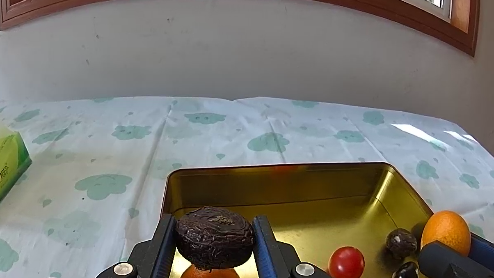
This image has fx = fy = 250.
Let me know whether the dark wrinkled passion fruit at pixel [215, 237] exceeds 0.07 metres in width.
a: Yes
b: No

b

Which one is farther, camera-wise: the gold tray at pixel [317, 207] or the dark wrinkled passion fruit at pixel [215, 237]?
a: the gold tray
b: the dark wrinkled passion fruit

a

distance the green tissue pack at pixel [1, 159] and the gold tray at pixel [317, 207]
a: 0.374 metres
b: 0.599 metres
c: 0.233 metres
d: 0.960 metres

a

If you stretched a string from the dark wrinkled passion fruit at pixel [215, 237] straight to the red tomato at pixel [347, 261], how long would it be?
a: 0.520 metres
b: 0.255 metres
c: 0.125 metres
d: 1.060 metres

c

